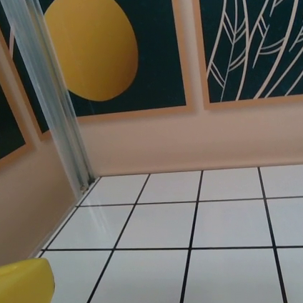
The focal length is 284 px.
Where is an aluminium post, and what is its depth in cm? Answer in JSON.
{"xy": [46, 98], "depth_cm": 49.8}
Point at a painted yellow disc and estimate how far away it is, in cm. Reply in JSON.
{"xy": [92, 43], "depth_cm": 47.6}
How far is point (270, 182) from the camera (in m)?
0.45
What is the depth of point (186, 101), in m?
0.50
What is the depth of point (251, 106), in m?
0.49
